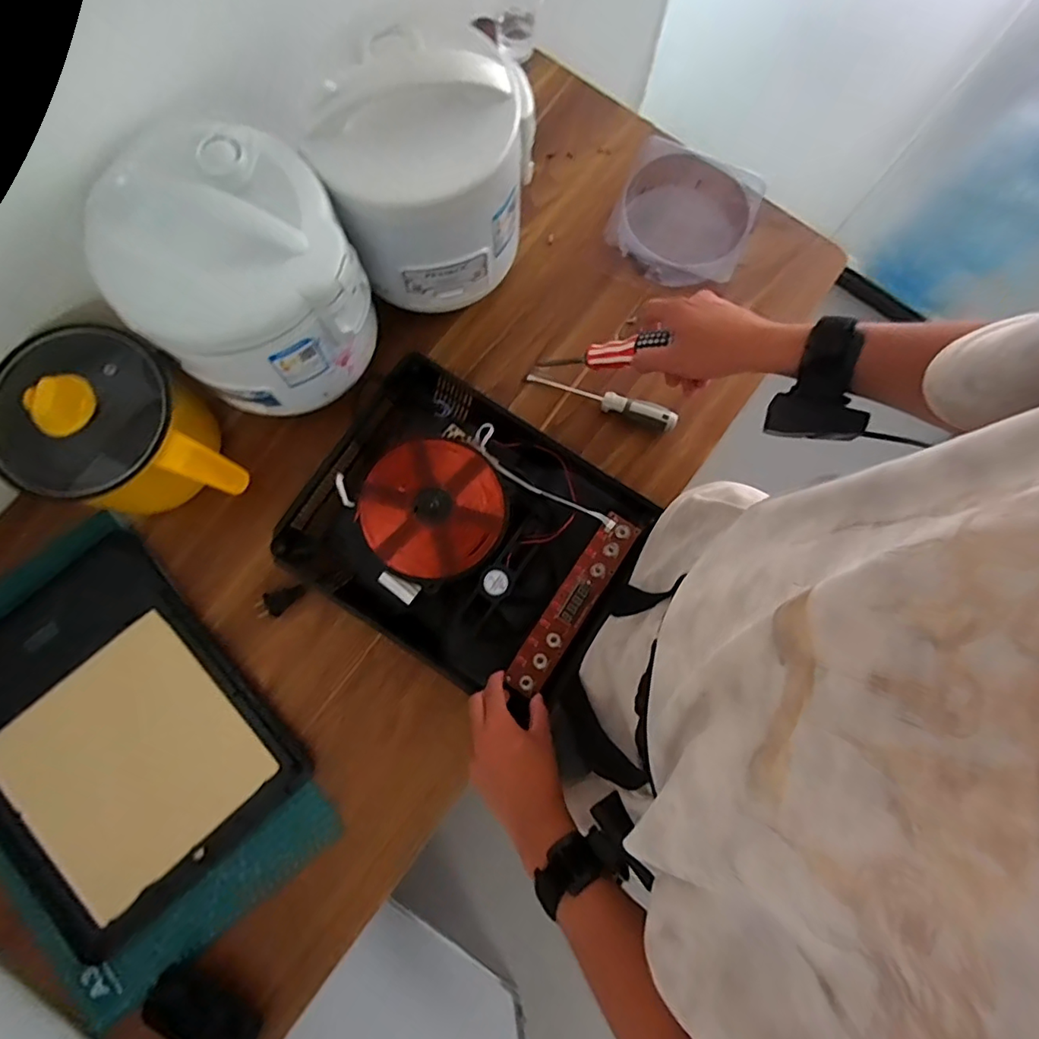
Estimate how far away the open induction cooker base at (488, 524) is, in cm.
60.0
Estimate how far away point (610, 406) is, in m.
0.64
